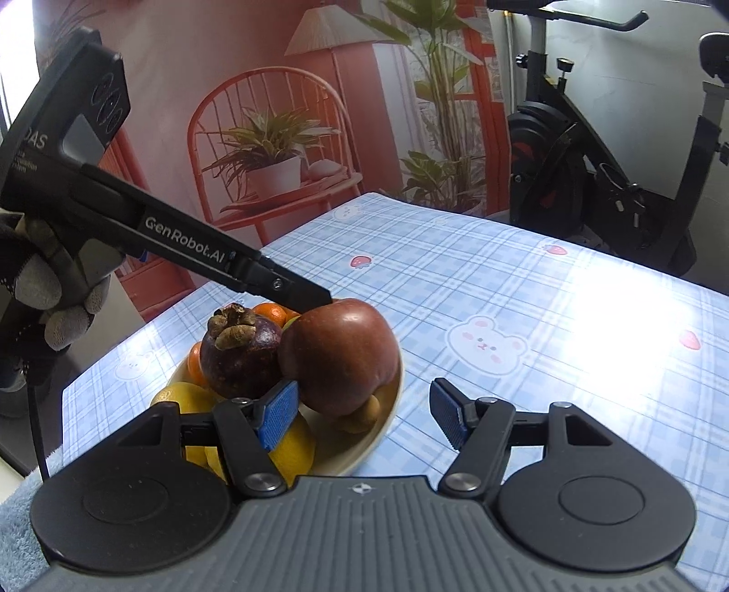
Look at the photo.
* **the piled bowl at (387, 410) depth estimate:** 181 mm
* **nearer the camera, the apple at (340, 360) or the point at (342, 269):** The apple at (340, 360)
* **real distance the apple at (340, 360) to the piled bowl at (387, 410):** 52 mm
* **depth to the point at (427, 60):** 714 mm
* **the point at (352, 161) camera range:** 815 mm
* **more distant: the point at (399, 318) or the point at (620, 251):** The point at (620, 251)
* **viewer distance to the point at (186, 256):** 113 mm
